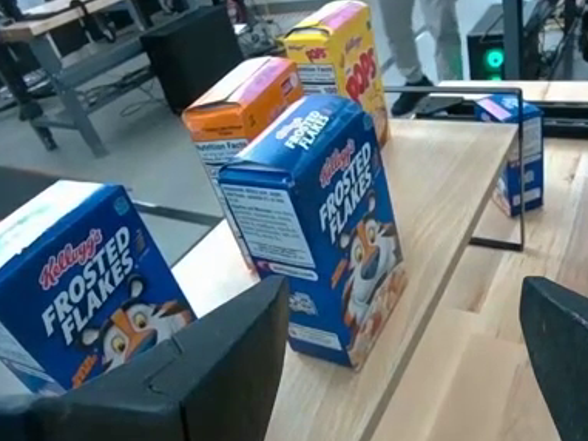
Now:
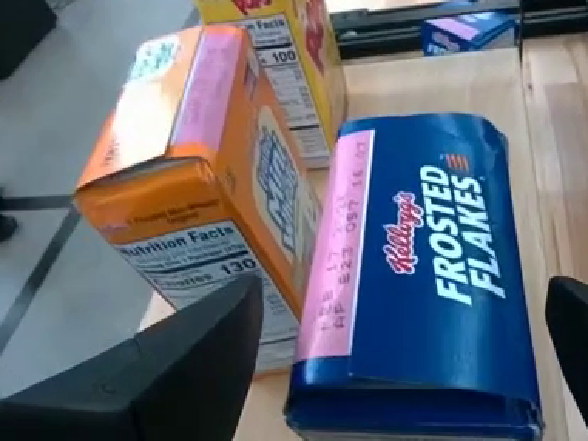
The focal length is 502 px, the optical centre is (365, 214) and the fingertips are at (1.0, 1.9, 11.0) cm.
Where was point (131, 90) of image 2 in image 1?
[227, 77]
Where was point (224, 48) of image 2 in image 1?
[275, 66]
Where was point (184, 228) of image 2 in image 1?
[225, 139]
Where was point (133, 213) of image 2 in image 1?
[205, 125]
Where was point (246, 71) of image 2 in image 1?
[285, 81]
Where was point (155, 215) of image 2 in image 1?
[214, 128]
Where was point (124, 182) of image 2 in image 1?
[205, 110]
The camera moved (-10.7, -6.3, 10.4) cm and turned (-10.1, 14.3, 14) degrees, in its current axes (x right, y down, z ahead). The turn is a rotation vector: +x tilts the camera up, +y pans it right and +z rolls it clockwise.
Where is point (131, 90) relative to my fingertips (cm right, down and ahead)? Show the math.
Match in image 1: (227, 77)
Lens distortion: small
With the camera's turn undone = (227, 77) rotated by (10.1, -14.3, -14) degrees = (16, 16)
Shift in x = 16 − 131 = -115 px
Pixels from centre = 16 − 365 = -349 px
Depth = (focal length × move right − pixels from centre × move ahead) / shift = (502 × (-10.7) − (-349) × 10.4) / (-115) = (-5371.4 − (-3629.6)) / (-115) = -1741.8 / (-115) = 15.1 cm
Right of the camera = (x − centre x) × depth / focal length = (131 − 365) × 15.1 / 502 = -7.0 cm
Down from the camera = (y − centre y) × depth / focal length = (90 − 214) × 15.1 / 502 = -3.7 cm
From the fingertips = (right, down, depth) − fingertips = (-7.0, -3.7, 15.1) − (1.0, 1.9, 11.0) = (-8.0, -5.6, 4.1) cm
Between the fingers? no
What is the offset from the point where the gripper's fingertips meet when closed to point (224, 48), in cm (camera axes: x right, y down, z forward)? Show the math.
Match in image 1: (275, 66)
Lens distortion: small
With the camera's turn undone = (275, 66) rotated by (10.1, -14.3, -14) degrees = (73, -7)
Shift in x = 73 − 224 = -151 px
Pixels from centre = 73 − 365 = -292 px
Depth = (focal length × move right − pixels from centre × move ahead) / shift = (502 × (-10.7) − (-292) × 10.4) / (-151) = (-5371.4 − (-3036.8)) / (-151) = -2334.6 / (-151) = 15.5 cm
Right of the camera = (x − centre x) × depth / focal length = (224 − 365) × 15.5 / 502 = -4.4 cm
Down from the camera = (y − centre y) × depth / focal length = (48 − 214) × 15.5 / 502 = -5.1 cm
From the fingertips = (right, down, depth) − fingertips = (-4.4, -5.1, 15.5) − (1.0, 1.9, 11.0) = (-5.4, -7.0, 4.5) cm
Between the fingers? no
